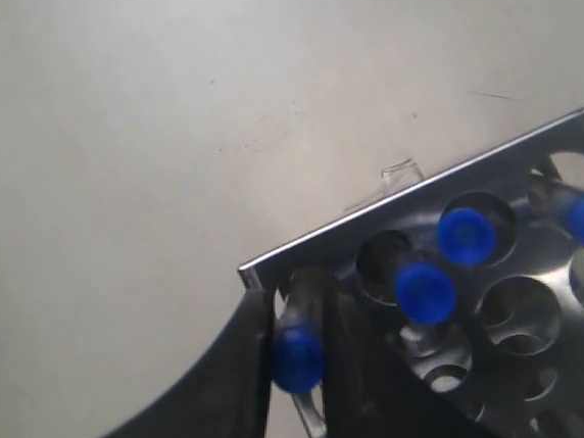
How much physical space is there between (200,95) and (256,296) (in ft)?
0.495

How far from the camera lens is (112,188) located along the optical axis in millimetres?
241

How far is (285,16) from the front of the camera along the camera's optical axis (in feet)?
0.764

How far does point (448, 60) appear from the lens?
0.223 m

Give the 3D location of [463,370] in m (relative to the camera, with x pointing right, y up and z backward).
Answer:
(0.047, -0.041, -0.141)

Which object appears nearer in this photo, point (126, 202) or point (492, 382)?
point (492, 382)

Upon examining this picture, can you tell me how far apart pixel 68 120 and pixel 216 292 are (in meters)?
0.110

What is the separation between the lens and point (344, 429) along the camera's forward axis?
8.6 cm

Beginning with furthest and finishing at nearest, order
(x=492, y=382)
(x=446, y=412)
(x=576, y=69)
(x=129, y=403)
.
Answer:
(x=129, y=403) > (x=576, y=69) > (x=492, y=382) > (x=446, y=412)

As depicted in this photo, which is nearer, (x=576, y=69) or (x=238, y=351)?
(x=238, y=351)

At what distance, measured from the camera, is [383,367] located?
0.277ft

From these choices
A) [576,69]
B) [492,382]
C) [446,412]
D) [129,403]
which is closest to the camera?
[446,412]

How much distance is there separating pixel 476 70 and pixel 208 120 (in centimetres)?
12.4

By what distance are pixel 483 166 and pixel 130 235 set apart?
0.166 m

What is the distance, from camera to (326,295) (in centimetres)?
11.5

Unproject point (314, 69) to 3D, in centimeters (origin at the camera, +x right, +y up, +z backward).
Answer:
(1.1, 6.9, -23.0)

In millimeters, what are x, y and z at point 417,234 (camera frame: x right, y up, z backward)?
(35, -4, -140)

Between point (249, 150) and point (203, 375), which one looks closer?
point (203, 375)

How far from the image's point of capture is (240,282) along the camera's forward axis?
233 mm

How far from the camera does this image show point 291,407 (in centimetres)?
22.9

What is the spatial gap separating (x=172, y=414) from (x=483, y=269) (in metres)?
0.097

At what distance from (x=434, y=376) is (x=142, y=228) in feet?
0.498

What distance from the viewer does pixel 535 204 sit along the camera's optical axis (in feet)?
0.444
